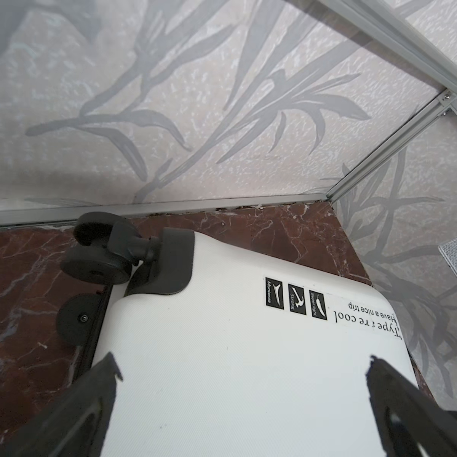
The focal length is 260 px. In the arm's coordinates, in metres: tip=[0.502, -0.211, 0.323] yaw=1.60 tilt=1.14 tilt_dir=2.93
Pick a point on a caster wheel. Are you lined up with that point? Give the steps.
Caster wheel: pixel (89, 264)
Going straight down, the gripper lands at: (165, 397)
Error right in the picture ≈ -0.069 m
Error up in the picture ≈ 0.089 m
Picture right, in the arm's axes = (cos(yaw), sin(yaw)) = (cos(1.60), sin(1.60)) = (-0.029, 1.000)
Picture up, in the arm's axes = (-sin(yaw), cos(yaw)) = (-1.000, -0.029)
Move = error right * picture right + error up * picture up = -0.069 * (-0.029, 1.000) + 0.089 * (-1.000, -0.029) = (-0.087, -0.072) m
Target = tip + move = (0.502, -0.211) + (-0.087, -0.072) = (0.415, -0.283) m
Length of the move = sqrt((-0.087)^2 + (-0.072)^2) = 0.113 m
Lined up (within 0.02 m)? 0.113 >= 0.02, so no
